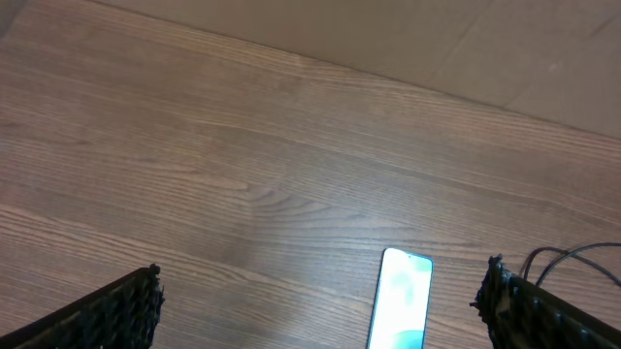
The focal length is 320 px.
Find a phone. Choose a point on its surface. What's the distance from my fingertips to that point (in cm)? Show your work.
Where the fingertips would meet: pixel (308, 286), depth ≈ 9.5 cm
Phone: pixel (404, 286), depth ≈ 45.7 cm
Ahead = object depth - fingertip depth = 45.7 - 9.5 = 36.2 cm
Right of the fingertips ≈ 13.6 cm
Down from the fingertips ≈ 12.8 cm
Straight-line distance = √(ahead² + right² + down²) = √(36.2² + 13.6² + 12.8²) = 40.7 cm
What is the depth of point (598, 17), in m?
0.38
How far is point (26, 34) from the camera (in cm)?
53.5
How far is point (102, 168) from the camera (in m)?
0.48
